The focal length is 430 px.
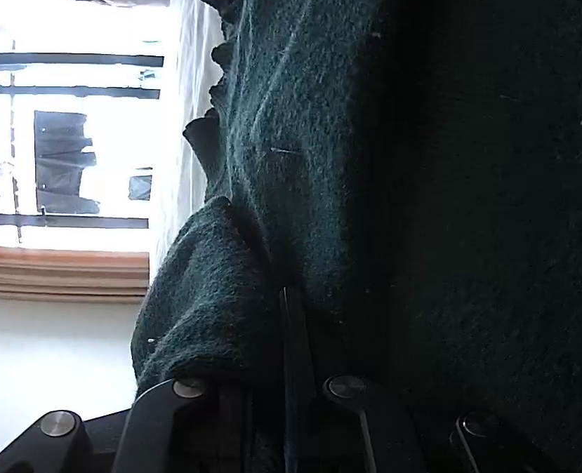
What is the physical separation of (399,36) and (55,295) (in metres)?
2.222

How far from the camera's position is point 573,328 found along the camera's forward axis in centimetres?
6.1

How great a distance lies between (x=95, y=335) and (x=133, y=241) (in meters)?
0.616

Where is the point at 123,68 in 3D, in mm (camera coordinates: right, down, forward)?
(-875, -866, 2003)

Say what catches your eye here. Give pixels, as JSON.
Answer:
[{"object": "sweater", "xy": [566, 157]}]

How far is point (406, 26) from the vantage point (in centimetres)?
8.7

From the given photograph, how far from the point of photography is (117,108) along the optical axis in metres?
2.146

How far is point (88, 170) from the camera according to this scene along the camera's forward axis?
223.4 cm

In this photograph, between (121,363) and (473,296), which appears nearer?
(473,296)

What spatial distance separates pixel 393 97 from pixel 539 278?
52 mm

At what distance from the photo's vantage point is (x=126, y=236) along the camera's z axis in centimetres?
221.6

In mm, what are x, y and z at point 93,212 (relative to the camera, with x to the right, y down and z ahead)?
(-1131, -116, 2280)

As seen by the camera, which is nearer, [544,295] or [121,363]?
[544,295]

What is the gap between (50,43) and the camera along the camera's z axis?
6.128 ft

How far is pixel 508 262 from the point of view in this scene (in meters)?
0.075

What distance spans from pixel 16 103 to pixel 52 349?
4.491 feet

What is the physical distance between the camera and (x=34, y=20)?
179.2 cm
